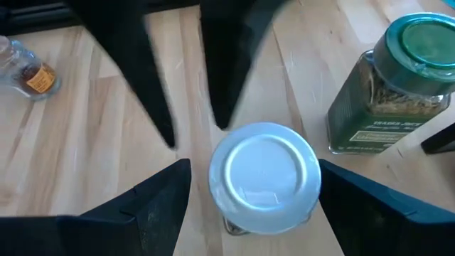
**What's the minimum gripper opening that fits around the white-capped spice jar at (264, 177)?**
44 mm

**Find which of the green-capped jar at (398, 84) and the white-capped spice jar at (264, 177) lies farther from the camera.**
The green-capped jar

